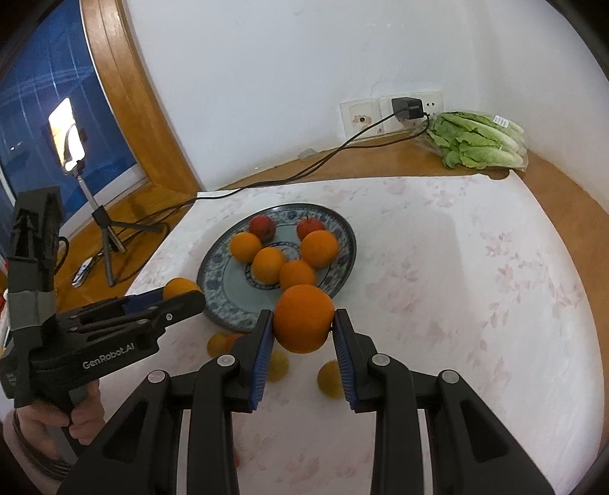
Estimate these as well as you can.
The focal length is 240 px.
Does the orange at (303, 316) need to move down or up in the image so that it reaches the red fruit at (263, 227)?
up
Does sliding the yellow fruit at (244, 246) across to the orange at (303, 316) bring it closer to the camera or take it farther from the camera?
closer
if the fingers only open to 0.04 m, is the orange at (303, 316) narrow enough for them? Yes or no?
Yes
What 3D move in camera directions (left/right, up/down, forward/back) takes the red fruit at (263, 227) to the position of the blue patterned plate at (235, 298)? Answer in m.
left: 0.023, then down: 0.074, then back: 0.031
